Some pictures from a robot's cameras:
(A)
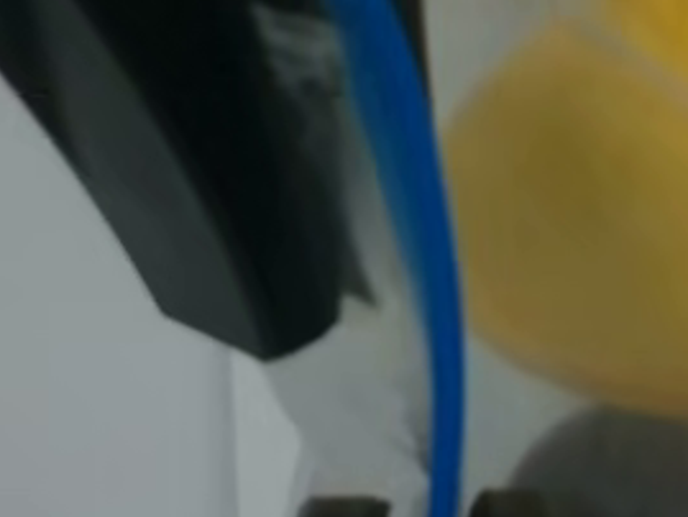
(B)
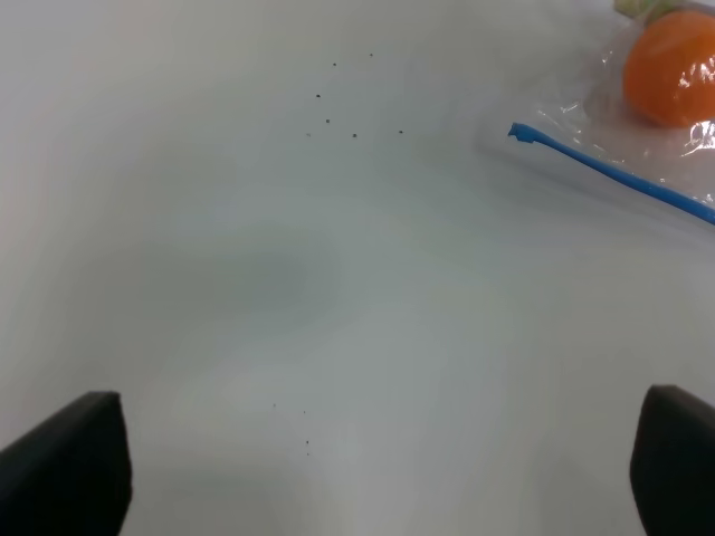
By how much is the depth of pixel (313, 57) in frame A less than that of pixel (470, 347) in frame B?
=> 23.7 cm
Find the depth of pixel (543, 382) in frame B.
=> 34.2 cm
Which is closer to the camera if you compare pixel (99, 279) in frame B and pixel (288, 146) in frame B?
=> pixel (99, 279) in frame B
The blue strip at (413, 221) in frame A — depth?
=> 11.6 cm
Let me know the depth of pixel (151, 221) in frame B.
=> 39.8 cm
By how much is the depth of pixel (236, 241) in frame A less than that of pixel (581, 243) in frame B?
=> 28.0 cm
